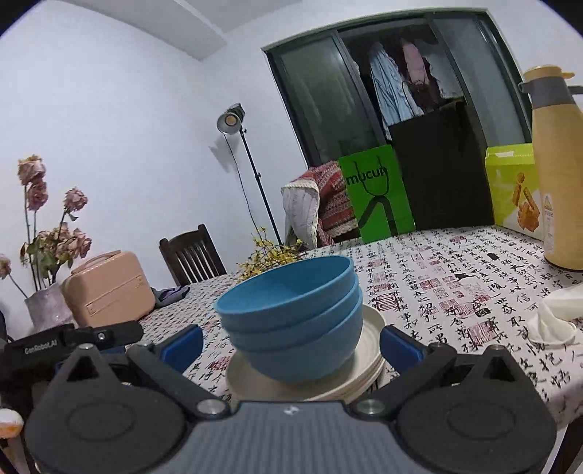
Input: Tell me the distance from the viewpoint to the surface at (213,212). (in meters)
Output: 1.81 m
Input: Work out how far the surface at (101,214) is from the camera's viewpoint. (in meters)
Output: 0.93 m
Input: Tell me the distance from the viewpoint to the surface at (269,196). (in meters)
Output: 2.18 m
